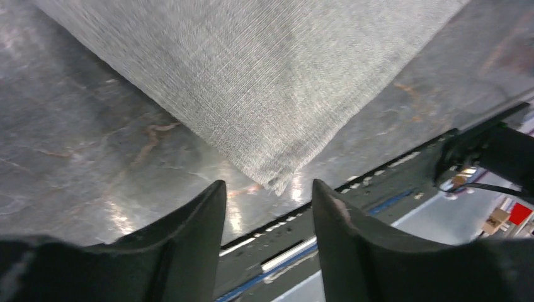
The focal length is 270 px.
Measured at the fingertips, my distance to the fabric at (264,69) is 0.06 meters.
